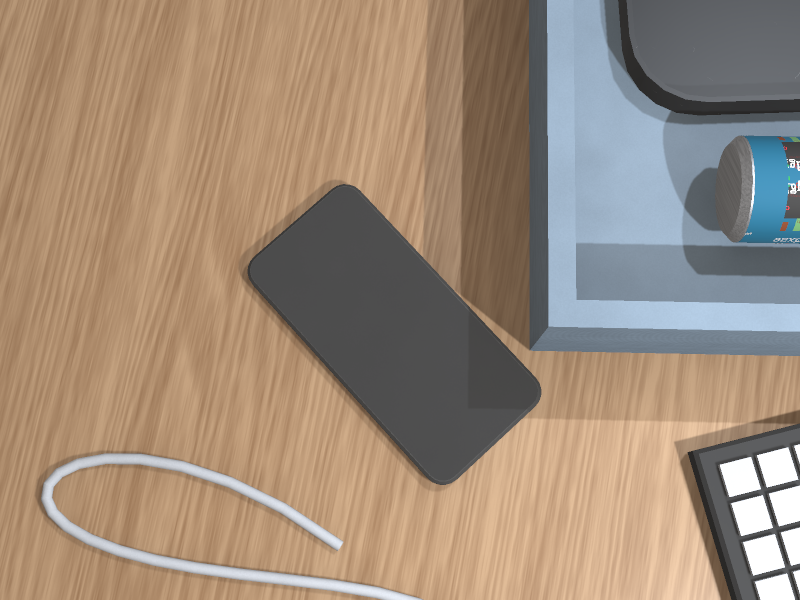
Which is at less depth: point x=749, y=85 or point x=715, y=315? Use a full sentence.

Comparing point x=749, y=85 and point x=715, y=315, the smaller distance from the camera belongs to point x=715, y=315.

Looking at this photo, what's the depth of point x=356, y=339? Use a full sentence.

The distance between the camera and point x=356, y=339 comes out to 548 millimeters.

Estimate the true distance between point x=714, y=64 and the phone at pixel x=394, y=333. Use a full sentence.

In the real scene, point x=714, y=64 and the phone at pixel x=394, y=333 are separated by 225 millimeters, point to point.

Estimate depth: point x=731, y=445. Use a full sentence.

From where the picture was taken, point x=731, y=445 is about 532 millimeters away.

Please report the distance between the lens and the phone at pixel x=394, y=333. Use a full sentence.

The camera is separated from the phone at pixel x=394, y=333 by 549 millimeters.

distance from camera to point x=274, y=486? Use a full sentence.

Along the camera's viewing axis, point x=274, y=486 is 543 millimeters out.

